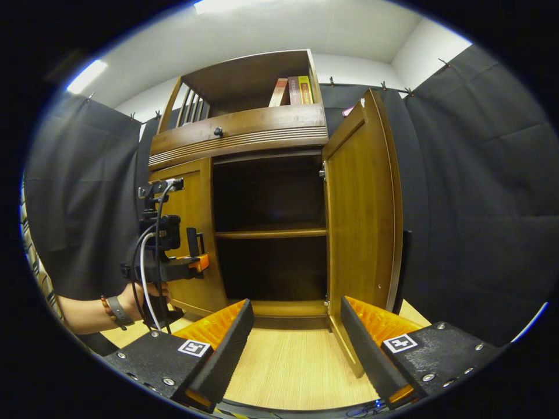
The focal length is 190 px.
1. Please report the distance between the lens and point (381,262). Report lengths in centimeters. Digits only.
17.7
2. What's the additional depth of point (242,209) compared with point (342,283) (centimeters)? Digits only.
55.2
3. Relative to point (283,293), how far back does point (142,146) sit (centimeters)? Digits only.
52.0
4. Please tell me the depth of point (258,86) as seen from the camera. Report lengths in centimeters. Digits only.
77.0
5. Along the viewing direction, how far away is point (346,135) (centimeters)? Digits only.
25.4
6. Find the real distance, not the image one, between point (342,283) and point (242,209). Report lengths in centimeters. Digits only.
65.4
